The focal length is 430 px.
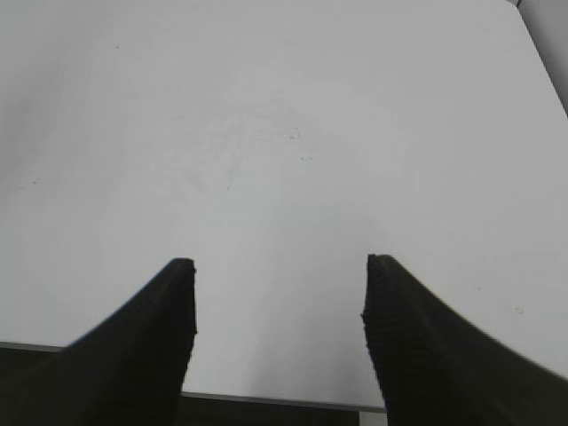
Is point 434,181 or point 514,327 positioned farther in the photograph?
point 434,181

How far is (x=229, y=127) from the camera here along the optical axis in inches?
19.16

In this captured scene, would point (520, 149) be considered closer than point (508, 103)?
Yes

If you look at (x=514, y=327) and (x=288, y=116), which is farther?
(x=288, y=116)

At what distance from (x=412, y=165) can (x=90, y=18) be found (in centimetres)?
47.5

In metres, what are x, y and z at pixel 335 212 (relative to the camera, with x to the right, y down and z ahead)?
(0.048, 0.015, 0.423)

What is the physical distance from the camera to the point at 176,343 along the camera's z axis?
10.1 centimetres

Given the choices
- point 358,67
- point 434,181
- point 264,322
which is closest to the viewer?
point 264,322

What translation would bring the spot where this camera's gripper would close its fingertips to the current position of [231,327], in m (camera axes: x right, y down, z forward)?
(-0.043, 0.080, 0.231)

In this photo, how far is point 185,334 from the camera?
10.8 cm

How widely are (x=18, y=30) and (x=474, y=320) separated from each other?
64.1 centimetres

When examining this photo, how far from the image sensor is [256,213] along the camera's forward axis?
1.375 feet

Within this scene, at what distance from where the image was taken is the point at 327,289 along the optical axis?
1.230ft

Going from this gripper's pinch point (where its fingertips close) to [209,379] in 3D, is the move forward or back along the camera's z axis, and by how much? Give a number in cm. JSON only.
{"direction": "forward", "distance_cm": 20.8}

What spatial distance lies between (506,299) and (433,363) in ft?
1.140

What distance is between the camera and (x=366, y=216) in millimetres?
422

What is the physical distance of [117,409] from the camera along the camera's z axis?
0.067m

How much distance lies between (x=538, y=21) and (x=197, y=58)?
1.602ft

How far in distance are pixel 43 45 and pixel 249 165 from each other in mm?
334

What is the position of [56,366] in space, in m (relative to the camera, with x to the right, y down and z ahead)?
(-0.037, 0.028, 0.071)

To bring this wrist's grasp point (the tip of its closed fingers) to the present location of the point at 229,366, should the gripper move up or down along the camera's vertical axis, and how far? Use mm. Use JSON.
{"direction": "down", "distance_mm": 104}

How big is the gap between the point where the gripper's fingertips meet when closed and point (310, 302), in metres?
0.255

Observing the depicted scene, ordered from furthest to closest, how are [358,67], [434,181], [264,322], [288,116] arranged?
1. [358,67]
2. [288,116]
3. [434,181]
4. [264,322]

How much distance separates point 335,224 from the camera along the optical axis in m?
0.415

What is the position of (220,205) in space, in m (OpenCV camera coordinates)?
(-0.064, 0.008, 0.423)

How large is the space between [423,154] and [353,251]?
14.9cm

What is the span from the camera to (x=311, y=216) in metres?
0.419
